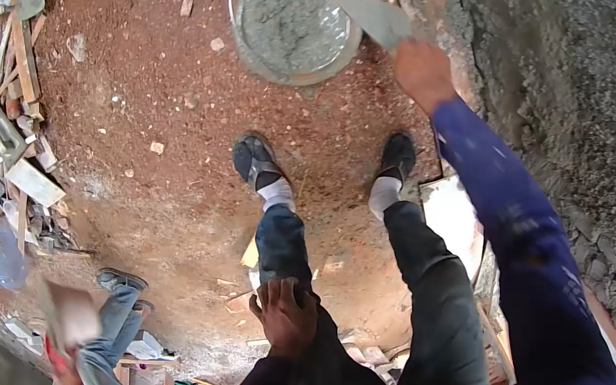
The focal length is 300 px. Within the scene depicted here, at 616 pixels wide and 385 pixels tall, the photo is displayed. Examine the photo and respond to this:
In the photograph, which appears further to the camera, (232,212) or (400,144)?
(232,212)

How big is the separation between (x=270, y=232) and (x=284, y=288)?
0.223 metres

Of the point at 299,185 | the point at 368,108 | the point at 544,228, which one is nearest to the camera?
the point at 544,228

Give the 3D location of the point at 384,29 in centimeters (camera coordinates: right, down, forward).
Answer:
(14.8, -31.1, 50.6)

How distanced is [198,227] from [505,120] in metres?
1.042

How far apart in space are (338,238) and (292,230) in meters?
0.404

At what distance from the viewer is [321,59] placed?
59.6 centimetres

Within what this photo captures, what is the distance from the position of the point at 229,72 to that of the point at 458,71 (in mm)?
640

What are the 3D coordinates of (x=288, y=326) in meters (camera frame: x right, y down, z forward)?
(-0.034, 0.233, 0.488)

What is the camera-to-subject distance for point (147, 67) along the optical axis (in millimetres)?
681

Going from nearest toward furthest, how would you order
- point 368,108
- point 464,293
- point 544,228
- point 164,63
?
point 544,228, point 464,293, point 164,63, point 368,108

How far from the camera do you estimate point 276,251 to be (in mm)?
675

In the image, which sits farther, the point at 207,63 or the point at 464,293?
the point at 207,63

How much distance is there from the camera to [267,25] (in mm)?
524

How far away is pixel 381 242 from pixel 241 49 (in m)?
0.859

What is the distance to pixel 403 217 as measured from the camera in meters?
0.738

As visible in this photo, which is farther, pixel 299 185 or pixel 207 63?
pixel 299 185

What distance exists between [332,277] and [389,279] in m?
0.257

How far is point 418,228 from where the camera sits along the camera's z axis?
674 millimetres

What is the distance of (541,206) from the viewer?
262 millimetres

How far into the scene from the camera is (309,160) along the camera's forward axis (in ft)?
2.993

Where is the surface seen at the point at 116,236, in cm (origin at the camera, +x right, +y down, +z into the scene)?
(-76.4, 18.8, 102.8)

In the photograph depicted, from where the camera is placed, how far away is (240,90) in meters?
0.755
